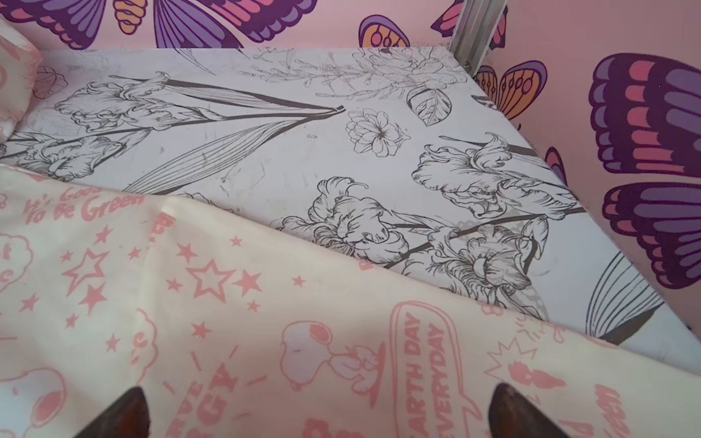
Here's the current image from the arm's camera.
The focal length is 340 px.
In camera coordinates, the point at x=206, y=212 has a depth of 20.5 centimeters.
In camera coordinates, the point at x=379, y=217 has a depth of 24.9 centimeters.
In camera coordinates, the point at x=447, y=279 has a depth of 22.3 centimeters.
